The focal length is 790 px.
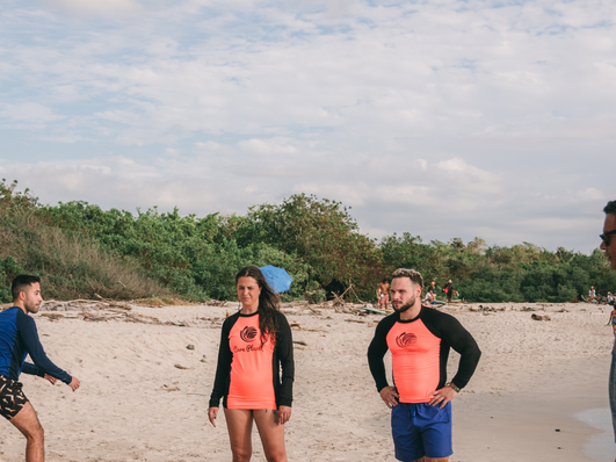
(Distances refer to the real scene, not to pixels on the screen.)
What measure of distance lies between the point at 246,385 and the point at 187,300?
69.2 ft

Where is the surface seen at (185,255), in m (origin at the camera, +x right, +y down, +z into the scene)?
(-4.54, 0.95, 28.63)

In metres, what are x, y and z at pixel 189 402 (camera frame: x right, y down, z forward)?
(-1.74, 2.51, 11.35)

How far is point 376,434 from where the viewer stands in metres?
9.32

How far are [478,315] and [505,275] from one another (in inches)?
649

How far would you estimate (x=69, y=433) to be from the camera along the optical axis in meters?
8.74

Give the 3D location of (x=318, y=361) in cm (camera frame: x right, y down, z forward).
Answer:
(18, 270, 1622)

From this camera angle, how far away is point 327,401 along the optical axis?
38.9 ft

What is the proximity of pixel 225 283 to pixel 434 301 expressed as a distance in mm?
11187

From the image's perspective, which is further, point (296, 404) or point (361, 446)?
point (296, 404)

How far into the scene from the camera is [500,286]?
149 feet

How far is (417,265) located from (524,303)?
19.5 ft

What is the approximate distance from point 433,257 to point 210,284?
18682 mm

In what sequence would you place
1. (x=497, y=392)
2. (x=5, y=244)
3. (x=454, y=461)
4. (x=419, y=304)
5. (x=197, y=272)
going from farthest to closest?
(x=197, y=272) → (x=5, y=244) → (x=497, y=392) → (x=454, y=461) → (x=419, y=304)

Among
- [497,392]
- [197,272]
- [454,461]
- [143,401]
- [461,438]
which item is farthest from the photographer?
[197,272]

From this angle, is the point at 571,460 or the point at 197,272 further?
the point at 197,272

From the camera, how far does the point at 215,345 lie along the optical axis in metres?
16.6

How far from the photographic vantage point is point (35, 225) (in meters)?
25.4

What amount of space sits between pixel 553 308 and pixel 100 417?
107ft

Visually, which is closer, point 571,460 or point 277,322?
point 277,322

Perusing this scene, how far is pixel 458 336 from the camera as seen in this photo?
4.91 m

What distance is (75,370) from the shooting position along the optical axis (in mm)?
12424

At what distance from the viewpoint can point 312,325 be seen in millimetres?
21539
